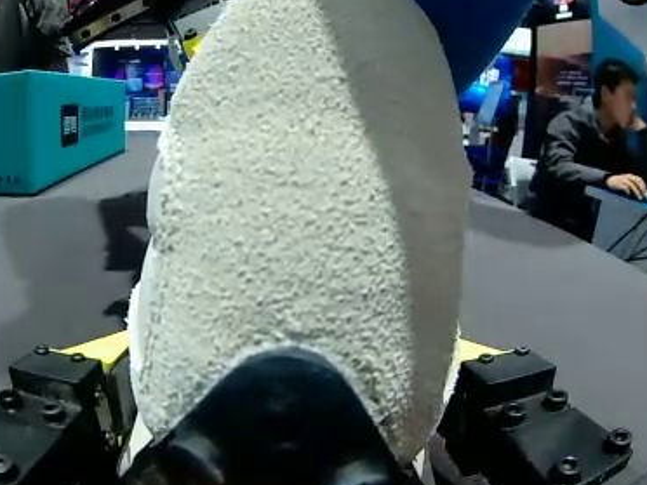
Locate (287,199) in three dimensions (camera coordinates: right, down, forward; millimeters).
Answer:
(-6, -7, 57)

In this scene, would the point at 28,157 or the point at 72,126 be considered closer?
the point at 28,157

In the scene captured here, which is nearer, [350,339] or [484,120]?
[350,339]

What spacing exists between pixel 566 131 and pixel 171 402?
154.9 cm

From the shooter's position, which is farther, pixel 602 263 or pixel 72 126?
pixel 72 126

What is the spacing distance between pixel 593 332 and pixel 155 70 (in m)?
5.131

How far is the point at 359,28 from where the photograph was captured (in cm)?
5.8

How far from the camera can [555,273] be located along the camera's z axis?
0.259 m

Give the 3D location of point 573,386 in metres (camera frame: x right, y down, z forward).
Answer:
(0.117, 0.071, 0.134)

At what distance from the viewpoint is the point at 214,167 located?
0.189 ft

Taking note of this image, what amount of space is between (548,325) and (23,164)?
1.604ft

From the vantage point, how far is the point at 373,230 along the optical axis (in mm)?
58

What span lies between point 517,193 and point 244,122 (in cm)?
186.4

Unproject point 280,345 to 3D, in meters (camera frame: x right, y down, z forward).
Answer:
(-0.006, 0.016, 0.055)

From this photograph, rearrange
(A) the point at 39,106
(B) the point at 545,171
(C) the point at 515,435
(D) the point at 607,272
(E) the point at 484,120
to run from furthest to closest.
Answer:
(E) the point at 484,120 > (B) the point at 545,171 > (A) the point at 39,106 > (D) the point at 607,272 > (C) the point at 515,435

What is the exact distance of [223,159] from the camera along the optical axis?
58 millimetres

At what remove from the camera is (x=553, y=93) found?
3.370m

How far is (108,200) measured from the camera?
337mm

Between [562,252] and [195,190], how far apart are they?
360 mm

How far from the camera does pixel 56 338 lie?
13.4cm

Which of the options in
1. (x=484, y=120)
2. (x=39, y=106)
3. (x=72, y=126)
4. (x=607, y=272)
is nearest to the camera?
(x=607, y=272)

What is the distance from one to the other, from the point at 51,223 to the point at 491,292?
1.155 feet

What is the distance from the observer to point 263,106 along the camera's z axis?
0.190ft
